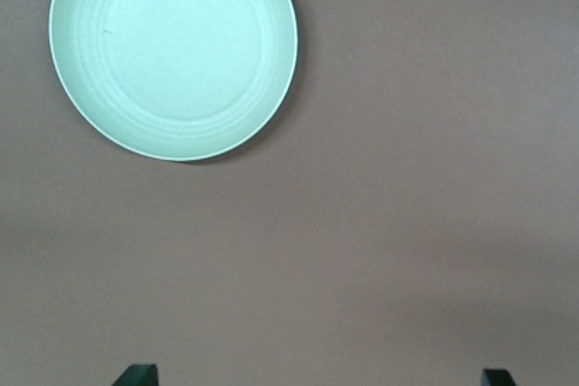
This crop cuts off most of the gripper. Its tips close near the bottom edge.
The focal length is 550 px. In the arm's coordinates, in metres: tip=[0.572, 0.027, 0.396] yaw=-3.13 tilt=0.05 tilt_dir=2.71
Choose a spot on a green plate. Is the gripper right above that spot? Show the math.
Green plate: at (174, 26)
Spot straight below the gripper: (329, 186)
Error right in the image ≈ -0.145 m
Error up in the image ≈ 0.160 m
Image right, in the arm's axes = (cos(yaw), sin(yaw)) = (cos(-3.13), sin(-3.13)) = (-1.000, -0.012)
Image up, in the arm's axes = (-sin(yaw), cos(yaw)) = (0.012, -1.000)
Move = error right × image right + error up × image up = -0.145 × (-1.000, -0.012) + 0.160 × (0.012, -1.000) = (0.147, -0.158) m
Target = tip + move = (0.572, 0.027) + (0.147, -0.158) = (0.719, -0.131) m
Length of the move = √(0.147² + (-0.158)²) = 0.216 m
Lined up (within 0.02 m)? 0.216 ≥ 0.02, so no
